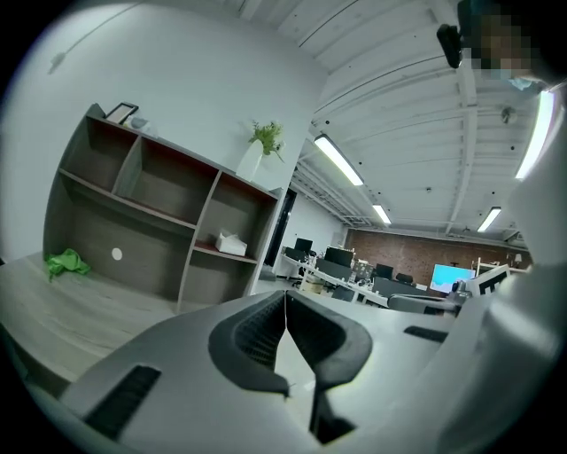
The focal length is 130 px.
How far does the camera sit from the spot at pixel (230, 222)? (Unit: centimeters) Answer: about 56.0 cm
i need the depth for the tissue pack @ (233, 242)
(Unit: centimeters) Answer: about 46.0 cm
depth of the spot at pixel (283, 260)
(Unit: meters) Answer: about 3.636 m
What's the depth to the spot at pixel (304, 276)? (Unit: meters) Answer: about 2.759 m
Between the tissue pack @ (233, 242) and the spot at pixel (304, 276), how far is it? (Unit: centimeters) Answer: about 257.5 cm
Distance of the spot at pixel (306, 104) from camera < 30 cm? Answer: no
